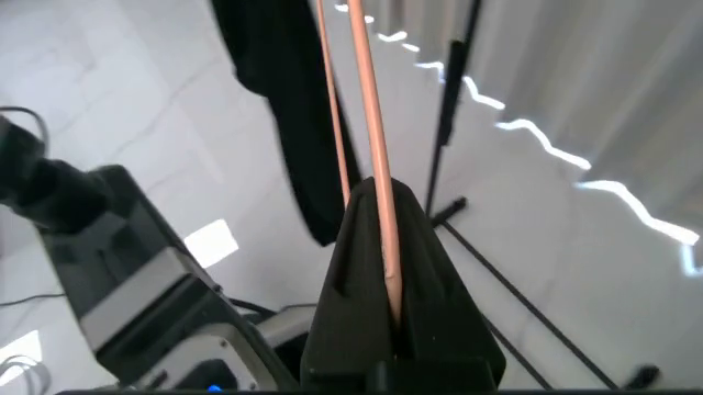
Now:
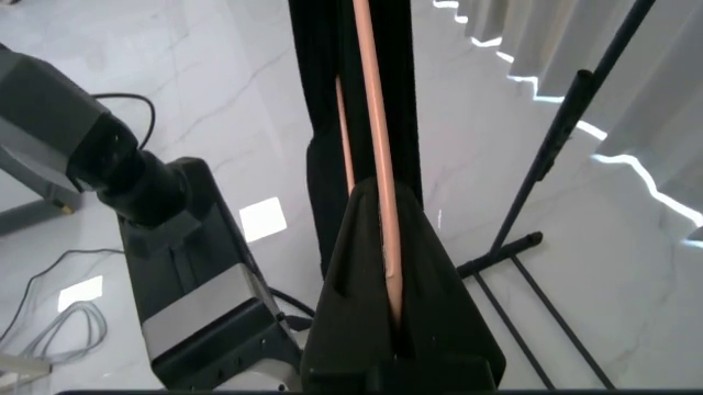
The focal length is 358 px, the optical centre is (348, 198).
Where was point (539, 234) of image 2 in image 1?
[463, 198]
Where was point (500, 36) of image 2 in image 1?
[402, 30]
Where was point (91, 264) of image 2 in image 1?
[21, 316]
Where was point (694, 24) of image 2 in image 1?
[546, 1]
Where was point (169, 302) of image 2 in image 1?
[105, 296]
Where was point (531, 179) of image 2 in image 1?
[438, 145]
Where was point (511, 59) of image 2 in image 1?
[416, 49]
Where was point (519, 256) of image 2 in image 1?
[449, 221]
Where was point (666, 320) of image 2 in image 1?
[575, 252]
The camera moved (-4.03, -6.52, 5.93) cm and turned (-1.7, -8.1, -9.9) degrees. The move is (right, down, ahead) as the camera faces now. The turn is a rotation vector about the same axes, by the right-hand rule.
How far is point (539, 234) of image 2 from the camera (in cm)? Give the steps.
Match in image 1: (463, 198)
Lens distortion: small
Corrected for the turn = (463, 198) rotated by (1.7, 8.1, 9.9) degrees = (521, 213)
Shift in y = 213 - 234 = -21 px
Pixels from centre = 213 - 198 = 15 px
Depth = (focal length * move down - pixels from centre * move ahead) / shift = (358 * (-6.52) - 15 * 5.93) / (-21) = (-2334.16 - 88.95) / (-21) = -2423.11 / (-21) = 115.4 cm
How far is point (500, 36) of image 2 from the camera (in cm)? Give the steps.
Match in image 1: (402, 30)
Lens distortion: small
Corrected for the turn = (402, 30) rotated by (1.7, 8.1, 9.9) degrees = (487, 27)
Shift in x = 487 - 500 = -13 px
Pixels from centre = 487 - 348 = 139 px
Depth = (focal length * move right - pixels from centre * move ahead) / shift = (358 * (-4.03) - 139 * 5.93) / (-13) = (-1442.74 - 824.27) / (-13) = -2267.01 / (-13) = 174.4 cm
